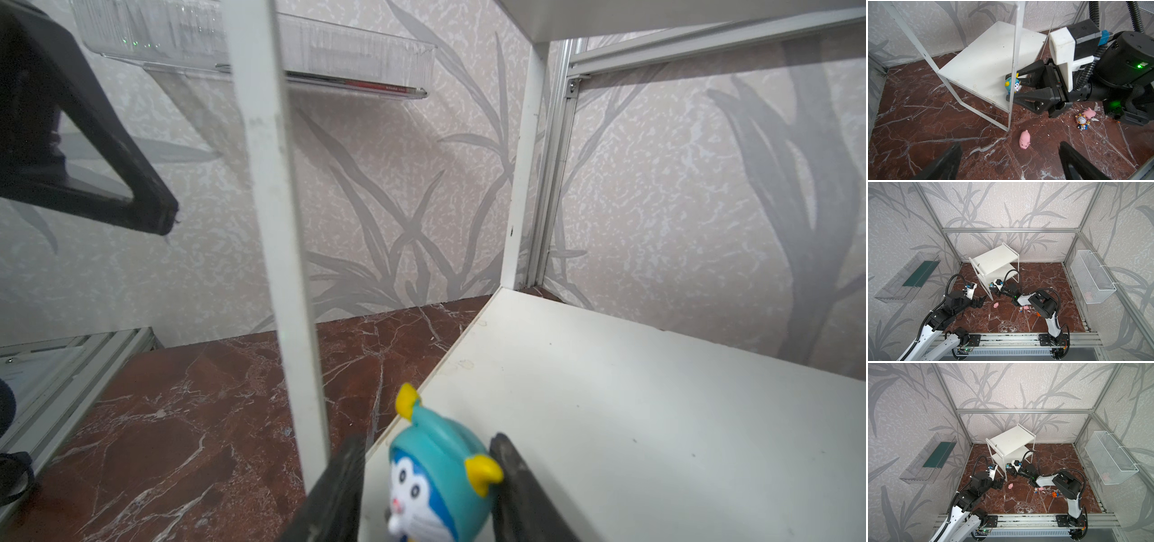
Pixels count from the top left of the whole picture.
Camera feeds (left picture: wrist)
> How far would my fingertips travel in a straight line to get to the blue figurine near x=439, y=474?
Around 2.5 cm.
